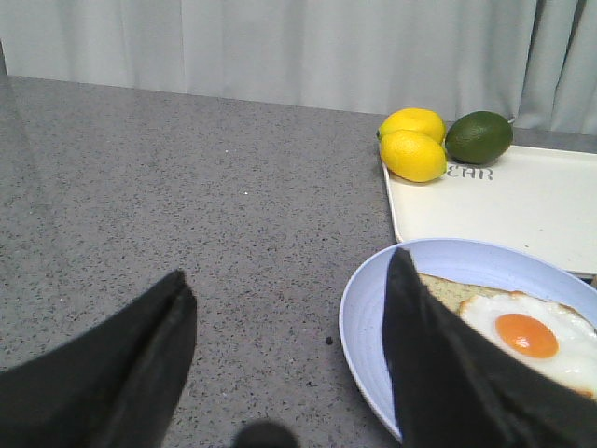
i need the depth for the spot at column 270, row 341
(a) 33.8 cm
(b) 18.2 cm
a
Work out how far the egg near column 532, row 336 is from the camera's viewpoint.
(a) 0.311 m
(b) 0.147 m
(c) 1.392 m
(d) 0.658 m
a
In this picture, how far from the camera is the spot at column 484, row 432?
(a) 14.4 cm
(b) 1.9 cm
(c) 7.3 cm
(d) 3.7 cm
c
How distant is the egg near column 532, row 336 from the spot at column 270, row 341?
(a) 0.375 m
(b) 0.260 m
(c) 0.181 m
c
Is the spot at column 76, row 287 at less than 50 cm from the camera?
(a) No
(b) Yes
b
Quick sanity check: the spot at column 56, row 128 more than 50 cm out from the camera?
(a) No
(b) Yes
b
